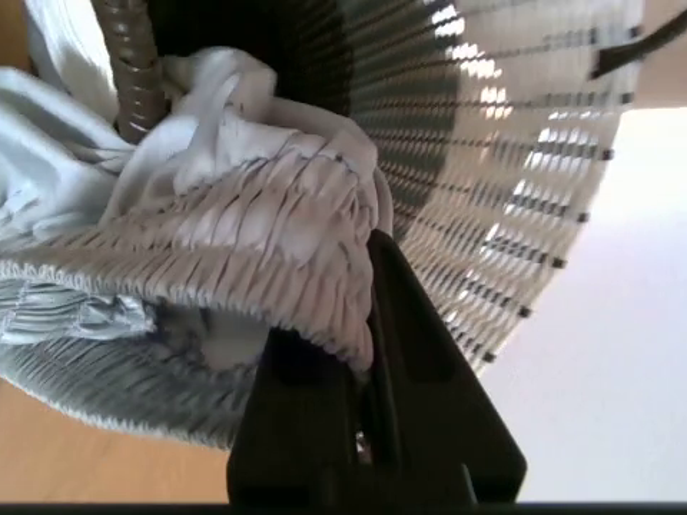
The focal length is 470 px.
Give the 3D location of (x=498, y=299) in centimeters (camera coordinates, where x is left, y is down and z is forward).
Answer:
(-12.6, 3.5, 38.7)

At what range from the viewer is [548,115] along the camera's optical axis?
0.386 metres

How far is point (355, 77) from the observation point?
542mm

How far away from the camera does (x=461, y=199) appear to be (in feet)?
1.460

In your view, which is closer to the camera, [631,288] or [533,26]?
[533,26]

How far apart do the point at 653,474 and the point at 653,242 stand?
0.328 meters

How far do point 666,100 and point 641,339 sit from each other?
406mm

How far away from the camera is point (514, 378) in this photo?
77.1cm

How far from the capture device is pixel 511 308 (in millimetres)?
375

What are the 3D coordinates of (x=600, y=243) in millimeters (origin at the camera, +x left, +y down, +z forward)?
(-415, -22, 778)

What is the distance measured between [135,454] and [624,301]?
76.5cm

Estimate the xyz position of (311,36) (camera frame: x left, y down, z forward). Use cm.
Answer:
(3.6, -25.3, 53.1)

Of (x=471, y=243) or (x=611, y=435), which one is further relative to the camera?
(x=611, y=435)

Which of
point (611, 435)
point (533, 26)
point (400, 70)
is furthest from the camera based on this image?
point (611, 435)

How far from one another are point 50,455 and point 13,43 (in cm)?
52.2

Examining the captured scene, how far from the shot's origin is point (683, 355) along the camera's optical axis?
25.33 inches

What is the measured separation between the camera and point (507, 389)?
0.771 m

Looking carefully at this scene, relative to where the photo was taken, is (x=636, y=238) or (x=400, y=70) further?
(x=636, y=238)

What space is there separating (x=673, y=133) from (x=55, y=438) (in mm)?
1029

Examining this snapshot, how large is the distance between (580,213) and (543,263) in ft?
0.151

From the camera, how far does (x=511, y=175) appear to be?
1.364 ft

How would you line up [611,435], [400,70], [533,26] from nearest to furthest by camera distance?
[533,26]
[400,70]
[611,435]

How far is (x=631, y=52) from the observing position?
32.8 centimetres
